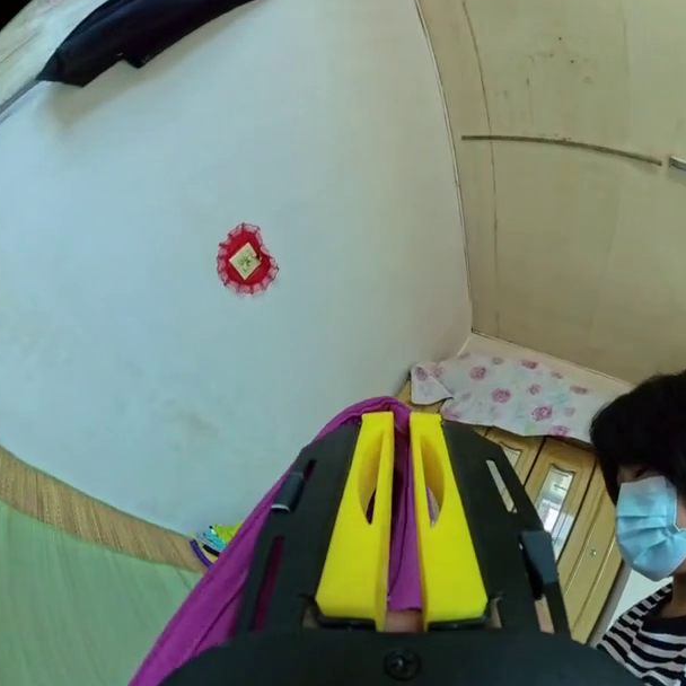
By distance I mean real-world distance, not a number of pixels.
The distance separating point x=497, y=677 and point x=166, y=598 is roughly 935 mm.
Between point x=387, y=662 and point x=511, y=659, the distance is 23 mm.
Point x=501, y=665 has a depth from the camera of 30 mm.
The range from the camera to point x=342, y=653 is 38 mm.
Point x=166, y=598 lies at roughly 580 mm from the camera.
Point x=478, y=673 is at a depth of 30 mm.
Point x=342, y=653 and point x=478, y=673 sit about 25 mm from each other.
